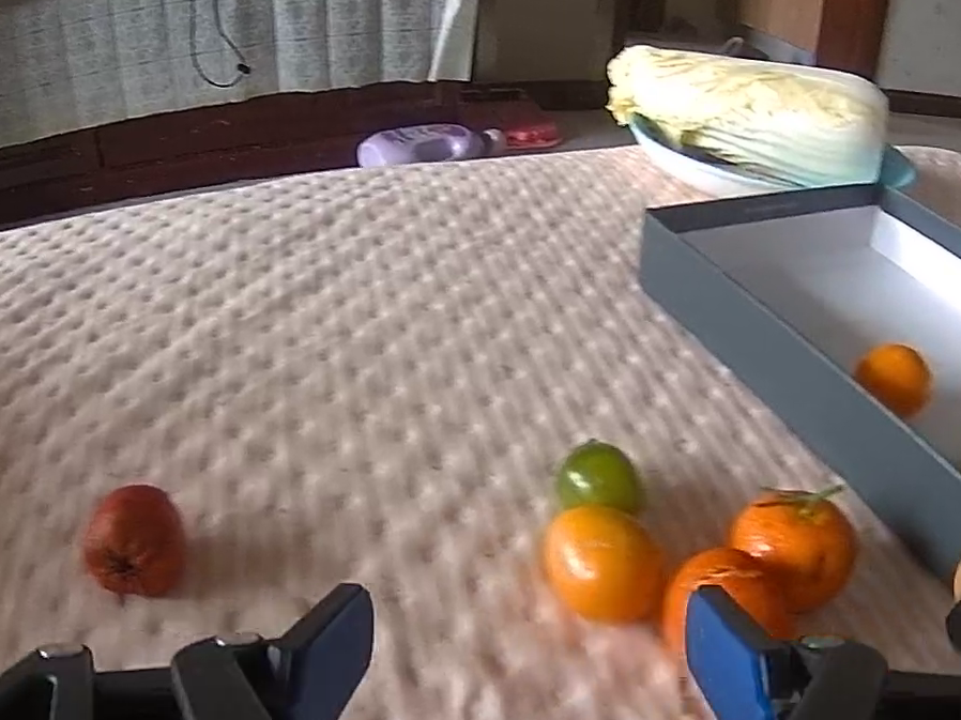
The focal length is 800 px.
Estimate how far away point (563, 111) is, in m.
2.119
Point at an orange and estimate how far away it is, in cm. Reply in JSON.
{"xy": [600, 557], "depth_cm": 21.8}
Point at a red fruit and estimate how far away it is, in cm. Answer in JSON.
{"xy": [132, 548], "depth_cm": 21.2}
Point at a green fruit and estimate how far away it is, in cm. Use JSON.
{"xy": [595, 475], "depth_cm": 24.9}
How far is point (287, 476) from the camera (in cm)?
27.3
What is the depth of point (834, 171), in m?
0.472
